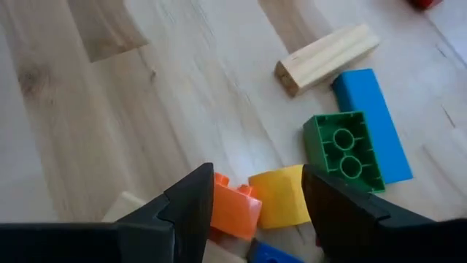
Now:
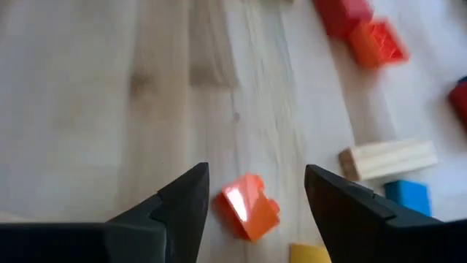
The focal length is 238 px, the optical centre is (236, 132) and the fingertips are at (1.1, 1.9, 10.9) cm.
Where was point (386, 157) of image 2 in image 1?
[322, 55]
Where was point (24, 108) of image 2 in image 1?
out of view
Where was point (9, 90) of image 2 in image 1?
out of view
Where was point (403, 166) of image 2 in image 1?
[343, 58]
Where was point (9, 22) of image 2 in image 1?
out of view
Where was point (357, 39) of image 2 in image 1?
out of view
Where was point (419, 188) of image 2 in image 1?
[365, 73]
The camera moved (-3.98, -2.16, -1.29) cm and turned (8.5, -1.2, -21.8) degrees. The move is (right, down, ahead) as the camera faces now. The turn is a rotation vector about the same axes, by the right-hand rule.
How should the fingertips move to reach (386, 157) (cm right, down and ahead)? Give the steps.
Match in image 1: (322, 55)
Lens distortion: small
With the camera's turn undone = (322, 55) rotated by (-8.5, 1.2, 21.8) degrees = (341, 128)
Disparity in x = 341 - 386 = -45 px
Pixels from centre = 341 - 236 = 105 px
Depth = (focal length * move right - pixels from centre * move ahead) / disparity = (238 * (-3.98) - 105 * (-1.29)) / (-45) = (-947.24 - (-135.45)) / (-45) = -811.79 / (-45) = 18.0 cm
Right of the camera ≈ 11.5 cm
Down from the camera ≈ 1.9 cm
From the fingertips = (right, down, depth) - fingertips = (11.5, 1.9, 18.0) - (1.1, 1.9, 10.9) = (10.4, 0.0, 7.1) cm
Between the fingers? no
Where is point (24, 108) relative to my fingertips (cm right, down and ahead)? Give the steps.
Match in image 1: out of view, so can't triangulate
Depth ≈ 15.2 cm
Right of the camera ≈ -13.8 cm
Down from the camera ≈ -1.6 cm
From the fingertips = (right, down, depth) - fingertips = (-13.8, -1.6, 15.2) - (1.1, 1.9, 10.9) = (-14.9, -3.5, 4.3) cm
Between the fingers? no
